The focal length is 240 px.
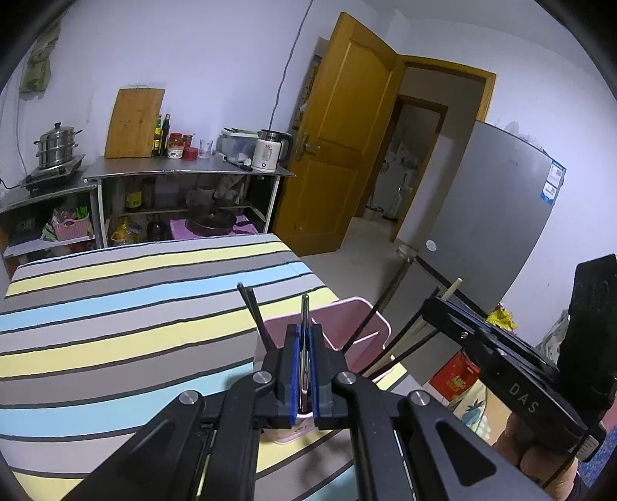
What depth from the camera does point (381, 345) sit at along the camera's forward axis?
0.905ft

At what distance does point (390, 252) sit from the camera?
2740 mm

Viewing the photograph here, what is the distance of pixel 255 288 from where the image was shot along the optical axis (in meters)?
0.472

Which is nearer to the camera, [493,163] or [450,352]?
[493,163]

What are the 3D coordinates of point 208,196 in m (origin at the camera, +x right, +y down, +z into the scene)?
(-0.635, -0.471, 1.416)

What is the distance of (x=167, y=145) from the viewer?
3.675 feet

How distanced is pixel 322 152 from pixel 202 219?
910 millimetres

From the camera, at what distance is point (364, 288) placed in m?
1.911

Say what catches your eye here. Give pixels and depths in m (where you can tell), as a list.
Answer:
- striped table (116,328): 0.279 m
- kettle (268,150): 1.173 m
- steel counter (185,169): 0.989 m
- thin metal utensil (305,308)
- cutting board (133,123): 0.899 m
- steamer pot (56,146)

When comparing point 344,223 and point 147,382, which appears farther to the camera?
point 344,223

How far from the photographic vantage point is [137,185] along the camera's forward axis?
1088 millimetres

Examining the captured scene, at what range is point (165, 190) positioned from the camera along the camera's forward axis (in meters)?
1.230

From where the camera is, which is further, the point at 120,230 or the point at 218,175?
the point at 218,175

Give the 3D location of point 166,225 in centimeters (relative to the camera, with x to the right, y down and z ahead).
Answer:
(-91.8, -28.5, 135.6)

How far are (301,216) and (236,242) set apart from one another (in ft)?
3.959

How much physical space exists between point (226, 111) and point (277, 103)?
389 millimetres

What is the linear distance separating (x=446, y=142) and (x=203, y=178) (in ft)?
8.716

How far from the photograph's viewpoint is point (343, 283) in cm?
188.0
